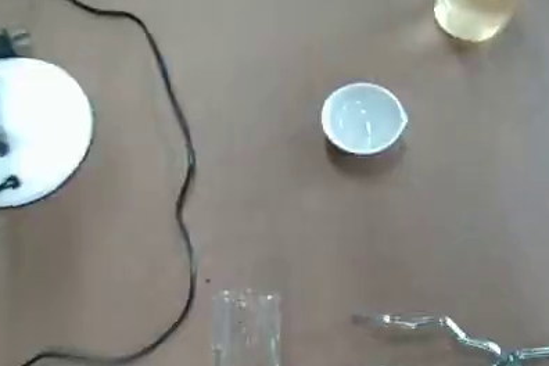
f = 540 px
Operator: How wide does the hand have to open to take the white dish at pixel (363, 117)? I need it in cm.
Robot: Best guess: 6.8 centimetres.
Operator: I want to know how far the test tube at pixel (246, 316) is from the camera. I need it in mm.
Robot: It's roughly 135 millimetres from the lens.
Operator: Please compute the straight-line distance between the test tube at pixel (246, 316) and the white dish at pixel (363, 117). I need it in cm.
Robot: Roughly 34.2 centimetres in a straight line.
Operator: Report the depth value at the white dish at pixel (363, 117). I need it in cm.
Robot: Maybe 44.0 centimetres.
